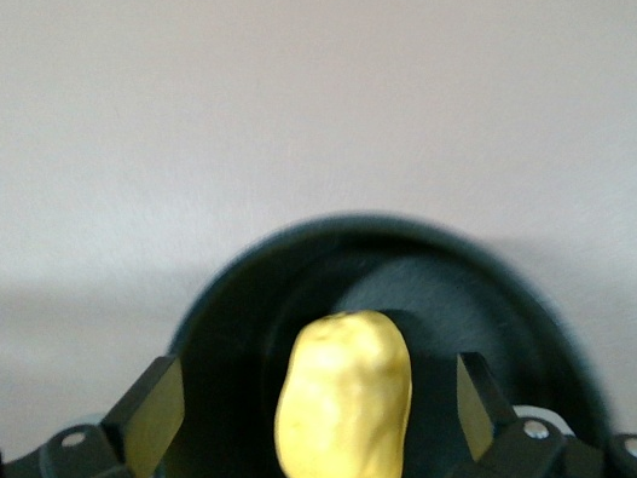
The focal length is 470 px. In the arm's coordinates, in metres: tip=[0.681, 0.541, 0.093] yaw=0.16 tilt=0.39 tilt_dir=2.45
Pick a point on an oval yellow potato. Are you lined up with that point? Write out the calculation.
Oval yellow potato: pixel (343, 402)
Spot straight below the gripper: (343, 349)
Gap right in the image ~ 0.001 m
Gap up in the image ~ -0.019 m
Image right, in the arm's axes = (cos(yaw), sin(yaw)) = (cos(0.16), sin(0.16)) = (0.987, 0.159)
Image up, in the arm's axes = (-sin(yaw), cos(yaw)) = (-0.159, 0.987)
Move = gap right * image right + gap up * image up = 0.001 * (0.987, 0.159) + (-0.019) * (-0.159, 0.987) = (0.004, -0.019) m
New position = tip + move = (0.681, 0.541) + (0.004, -0.019) = (0.685, 0.522) m
Distance to move = sqrt(0.004**2 + (-0.019)**2) = 0.019 m
Lined up (within 0.02 m)? 0.019 < 0.02, so yes
